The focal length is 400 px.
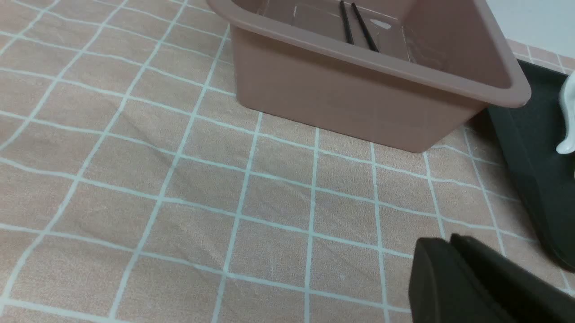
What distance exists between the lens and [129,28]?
1.138ft

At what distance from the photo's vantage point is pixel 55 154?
0.24 m

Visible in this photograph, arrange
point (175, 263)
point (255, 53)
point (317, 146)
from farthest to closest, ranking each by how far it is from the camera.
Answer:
point (317, 146) > point (255, 53) > point (175, 263)

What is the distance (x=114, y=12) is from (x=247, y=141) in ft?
0.58

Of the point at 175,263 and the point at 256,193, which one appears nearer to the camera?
the point at 175,263

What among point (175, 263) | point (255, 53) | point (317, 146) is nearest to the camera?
point (175, 263)

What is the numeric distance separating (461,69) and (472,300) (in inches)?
12.32

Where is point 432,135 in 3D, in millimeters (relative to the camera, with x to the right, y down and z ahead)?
(111, -24, 315)

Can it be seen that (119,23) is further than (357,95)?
Yes

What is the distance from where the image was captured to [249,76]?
287 mm

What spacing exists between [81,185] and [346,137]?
19.7 cm

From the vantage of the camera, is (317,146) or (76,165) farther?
(317,146)

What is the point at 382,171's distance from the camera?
1.051ft

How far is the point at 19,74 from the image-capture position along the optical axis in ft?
0.91

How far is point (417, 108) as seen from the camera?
0.29 m

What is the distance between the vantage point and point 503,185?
34.8 centimetres

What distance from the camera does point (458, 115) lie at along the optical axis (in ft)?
0.94

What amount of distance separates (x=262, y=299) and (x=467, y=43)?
0.941 feet

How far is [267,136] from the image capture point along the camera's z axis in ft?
1.01

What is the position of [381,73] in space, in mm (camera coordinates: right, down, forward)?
(59, -60, 259)

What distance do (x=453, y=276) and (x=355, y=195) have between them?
200 mm

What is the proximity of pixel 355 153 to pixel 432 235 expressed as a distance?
0.09 metres

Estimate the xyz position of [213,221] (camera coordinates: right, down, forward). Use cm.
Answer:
(-4.6, 3.3, 24.6)
